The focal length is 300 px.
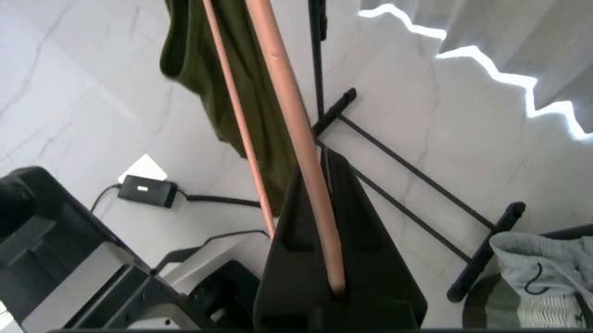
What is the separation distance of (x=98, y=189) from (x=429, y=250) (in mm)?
1265

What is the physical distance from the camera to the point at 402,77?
1.26m

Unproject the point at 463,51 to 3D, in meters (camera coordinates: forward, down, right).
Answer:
(1.247, -0.488, 0.711)

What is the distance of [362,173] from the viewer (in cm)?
112.0

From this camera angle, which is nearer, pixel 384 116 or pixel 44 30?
pixel 384 116

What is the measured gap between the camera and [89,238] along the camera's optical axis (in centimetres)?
44.2

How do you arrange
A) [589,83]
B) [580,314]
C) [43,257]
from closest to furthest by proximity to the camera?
1. [43,257]
2. [580,314]
3. [589,83]

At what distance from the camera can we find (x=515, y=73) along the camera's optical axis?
116.7 cm

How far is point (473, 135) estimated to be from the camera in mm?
1134

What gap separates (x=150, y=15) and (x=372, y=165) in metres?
1.40

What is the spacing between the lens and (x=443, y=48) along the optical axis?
49.66 inches

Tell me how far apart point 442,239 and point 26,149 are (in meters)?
1.72

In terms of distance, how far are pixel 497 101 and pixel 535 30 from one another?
269 millimetres

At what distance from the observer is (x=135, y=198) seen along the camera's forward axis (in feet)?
3.69

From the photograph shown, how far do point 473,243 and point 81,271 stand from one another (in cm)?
108.0

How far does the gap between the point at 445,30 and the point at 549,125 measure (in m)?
0.55

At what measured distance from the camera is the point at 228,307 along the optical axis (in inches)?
32.39

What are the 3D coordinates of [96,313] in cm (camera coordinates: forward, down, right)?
(40.6, 20.4, -27.6)

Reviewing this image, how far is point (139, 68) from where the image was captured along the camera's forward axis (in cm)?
143.3

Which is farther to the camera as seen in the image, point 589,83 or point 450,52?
point 450,52

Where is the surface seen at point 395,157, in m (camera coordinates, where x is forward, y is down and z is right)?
(1.126, -0.034, 0.377)

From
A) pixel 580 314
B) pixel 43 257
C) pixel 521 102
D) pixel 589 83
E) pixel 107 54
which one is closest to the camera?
pixel 43 257
